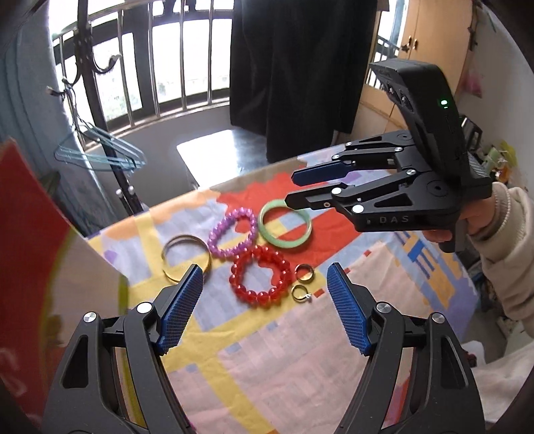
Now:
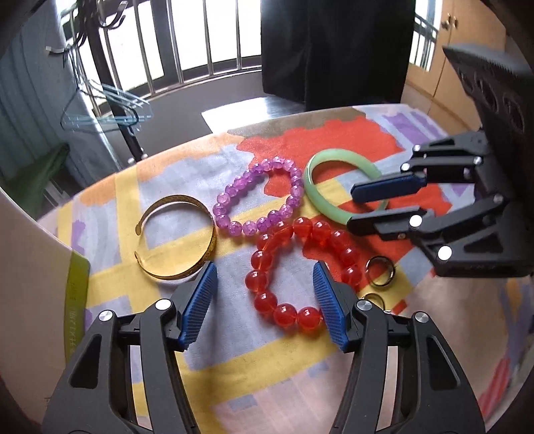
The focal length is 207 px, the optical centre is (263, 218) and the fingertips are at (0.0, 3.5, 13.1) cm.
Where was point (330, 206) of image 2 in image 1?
[273, 237]
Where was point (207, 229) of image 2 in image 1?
[205, 254]
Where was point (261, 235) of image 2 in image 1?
[235, 256]
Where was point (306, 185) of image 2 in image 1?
[259, 225]
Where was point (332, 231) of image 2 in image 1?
[274, 252]
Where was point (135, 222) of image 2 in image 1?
[159, 251]
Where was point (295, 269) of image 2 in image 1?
[254, 273]
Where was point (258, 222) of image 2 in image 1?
[233, 249]
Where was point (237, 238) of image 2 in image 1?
[222, 258]
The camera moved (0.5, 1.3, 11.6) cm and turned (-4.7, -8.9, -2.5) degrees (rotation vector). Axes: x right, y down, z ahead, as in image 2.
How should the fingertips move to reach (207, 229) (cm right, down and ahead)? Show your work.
Same point in image 1: (205, 254)
Lens distortion: too large to triangulate
Estimated depth ≈ 14.0 cm
Right of the camera = (x − centre x) × depth / focal length = (207 − 263) × 14.0 / 207 = -3.8 cm
Down from the camera = (y − centre y) × depth / focal length = (229 − 218) × 14.0 / 207 = 0.7 cm
Offset = (right, down, depth) − fingertips = (-3.8, 0.7, 14.0) − (0.0, 3.5, 13.1) = (-3.8, -2.8, 0.9) cm
If I closed now, would that point be between the fingertips? no
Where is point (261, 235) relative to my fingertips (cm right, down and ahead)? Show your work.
Same point in image 1: (235, 256)
Lens distortion: small
With the camera's turn undone = (235, 256) rotated by (4.7, 8.9, 2.5) degrees = (266, 238)
Parallax in x = 266 − 261 = 5 px, too small to triangulate
Estimated depth ≈ 13.1 cm
Right of the camera = (x − centre x) × depth / focal length = (261 − 263) × 13.1 / 207 = -0.1 cm
Down from the camera = (y − centre y) × depth / focal length = (235 − 218) × 13.1 / 207 = 1.1 cm
Offset = (right, down, depth) − fingertips = (-0.1, 1.1, 13.1) − (0.0, 3.5, 13.1) = (-0.1, -2.4, 0.0) cm
If I closed now, would that point be between the fingertips? no
